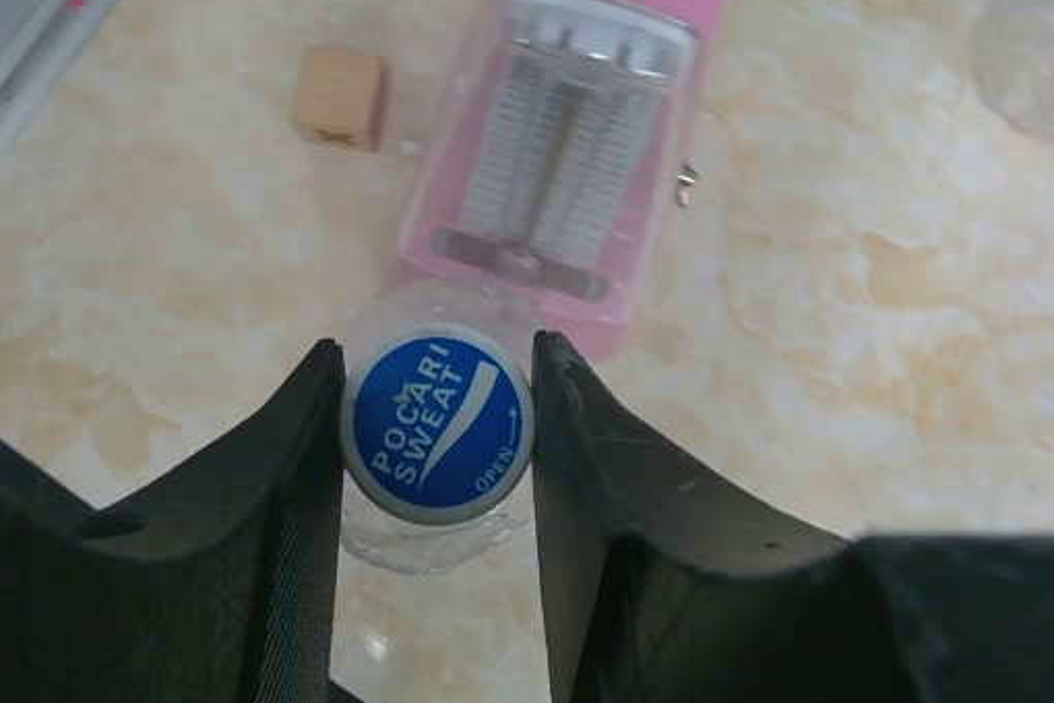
**Question:** Which side edge, right or left, would the small wooden cube at (339, 98) leave the frame through if it took the longest horizontal path out?
**Answer:** right

**Question:** If a point cloud filter discards everything nearer than a cutoff distance, which of the small wooden cube at (339, 98) or the blue bottle cap at (437, 424) could survive while the other is cut?
**Answer:** the small wooden cube

